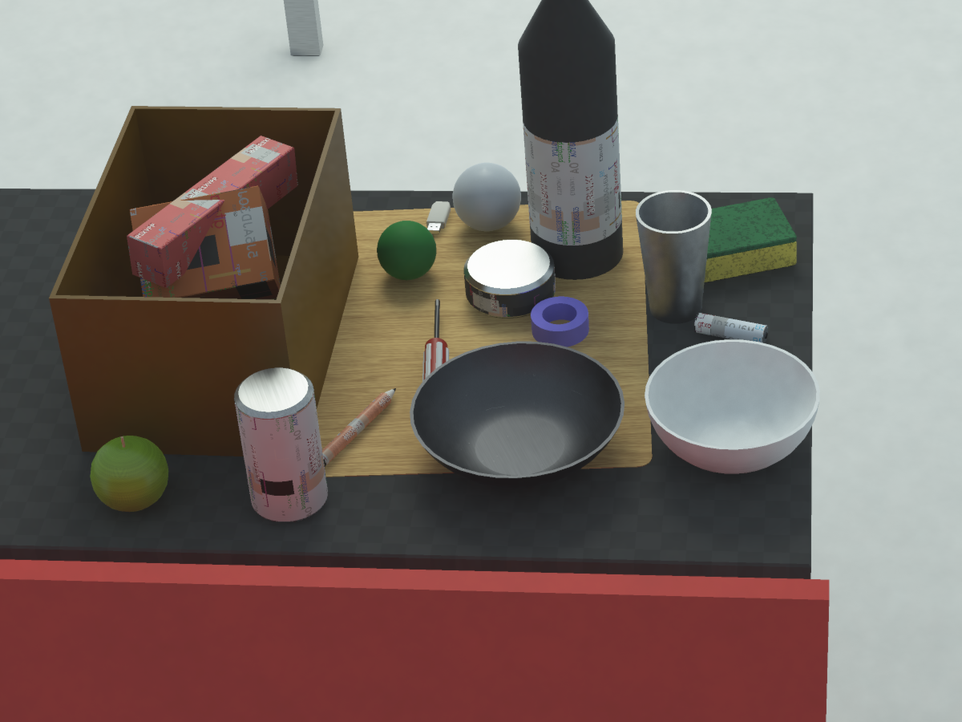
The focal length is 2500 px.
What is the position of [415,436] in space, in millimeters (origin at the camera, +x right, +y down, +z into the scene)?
(-56, 64, 2129)

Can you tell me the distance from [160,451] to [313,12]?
1797 mm

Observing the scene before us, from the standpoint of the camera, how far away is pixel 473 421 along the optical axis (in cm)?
220.4

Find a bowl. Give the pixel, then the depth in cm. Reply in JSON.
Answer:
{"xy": [732, 404], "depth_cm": 219.5}

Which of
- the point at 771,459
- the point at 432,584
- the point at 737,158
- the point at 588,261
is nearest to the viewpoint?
the point at 432,584

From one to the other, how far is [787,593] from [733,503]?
0.411m

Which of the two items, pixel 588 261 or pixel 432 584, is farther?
pixel 588 261

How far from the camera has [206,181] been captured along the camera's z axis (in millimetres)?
2250

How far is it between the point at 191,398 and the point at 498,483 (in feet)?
0.927

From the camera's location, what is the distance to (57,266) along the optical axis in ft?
8.021

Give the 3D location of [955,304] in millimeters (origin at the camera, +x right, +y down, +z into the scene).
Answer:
(623, -74, 3283)

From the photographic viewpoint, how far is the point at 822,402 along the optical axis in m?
3.144

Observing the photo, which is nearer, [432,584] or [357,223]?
[432,584]

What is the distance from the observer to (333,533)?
6.929ft

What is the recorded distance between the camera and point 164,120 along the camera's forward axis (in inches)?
92.34

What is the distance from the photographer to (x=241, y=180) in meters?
2.250

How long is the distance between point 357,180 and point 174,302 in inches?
60.00

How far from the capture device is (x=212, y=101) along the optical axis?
3.802 m
